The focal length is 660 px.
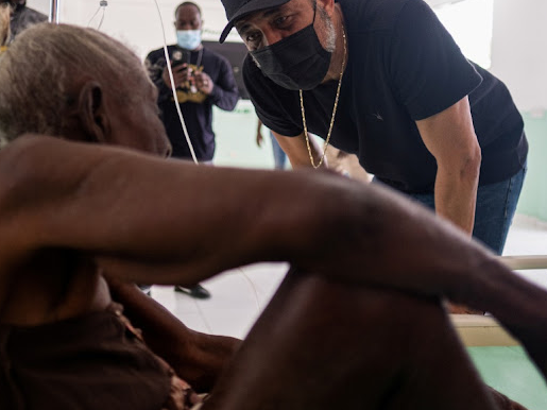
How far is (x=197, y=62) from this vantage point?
157 inches

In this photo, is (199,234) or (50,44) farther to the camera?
(50,44)

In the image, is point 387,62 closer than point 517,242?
Yes

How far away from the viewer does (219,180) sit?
2.34ft

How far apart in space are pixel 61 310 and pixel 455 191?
1.10 meters

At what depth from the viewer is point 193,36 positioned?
12.9 feet

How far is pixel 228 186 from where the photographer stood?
707mm

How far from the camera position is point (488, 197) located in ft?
6.30

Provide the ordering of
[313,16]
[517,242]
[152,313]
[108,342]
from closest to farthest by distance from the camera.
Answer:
1. [108,342]
2. [152,313]
3. [313,16]
4. [517,242]

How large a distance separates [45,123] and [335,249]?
0.45 m

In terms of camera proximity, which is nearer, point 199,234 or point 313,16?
point 199,234

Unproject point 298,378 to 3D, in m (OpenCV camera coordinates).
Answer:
(0.03, 0.19, 0.75)

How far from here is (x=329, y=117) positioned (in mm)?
1880

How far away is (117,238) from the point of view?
0.70 m

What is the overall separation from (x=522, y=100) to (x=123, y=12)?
5355mm

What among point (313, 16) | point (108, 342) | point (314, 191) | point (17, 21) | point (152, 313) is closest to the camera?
point (314, 191)

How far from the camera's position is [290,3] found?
5.25 ft

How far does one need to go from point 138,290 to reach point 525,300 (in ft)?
2.29

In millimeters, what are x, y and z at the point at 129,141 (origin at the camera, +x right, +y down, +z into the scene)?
(-203, -89, 918)

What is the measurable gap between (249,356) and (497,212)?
4.38 ft

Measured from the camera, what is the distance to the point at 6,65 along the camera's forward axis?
90 cm

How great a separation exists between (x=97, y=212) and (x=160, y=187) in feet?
0.24

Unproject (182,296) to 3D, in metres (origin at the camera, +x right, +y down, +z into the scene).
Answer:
(-0.51, 0.51, 3.69)
